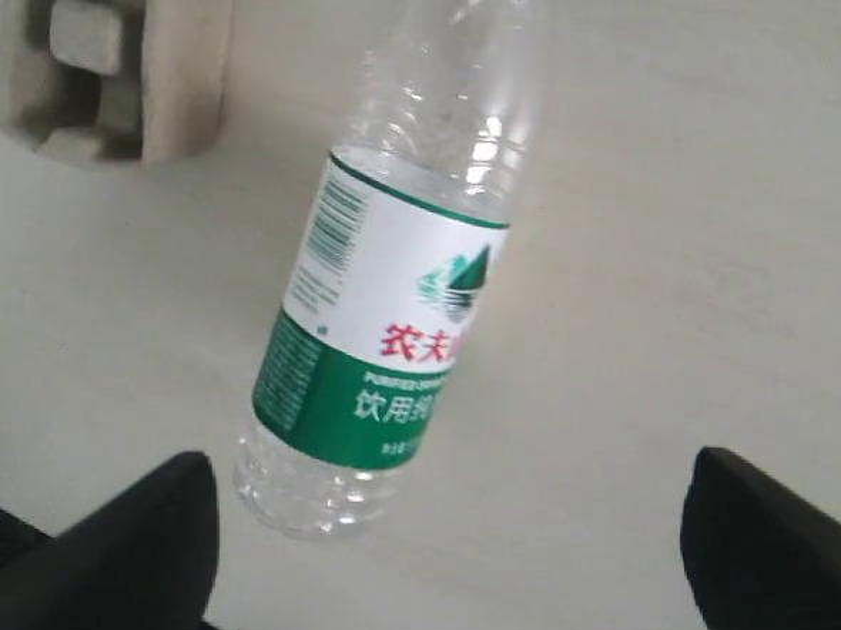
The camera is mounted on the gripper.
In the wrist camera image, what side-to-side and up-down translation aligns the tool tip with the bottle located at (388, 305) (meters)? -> Left: 0.018 m / up: 0.000 m.
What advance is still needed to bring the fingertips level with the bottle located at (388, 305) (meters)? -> 0.096 m.
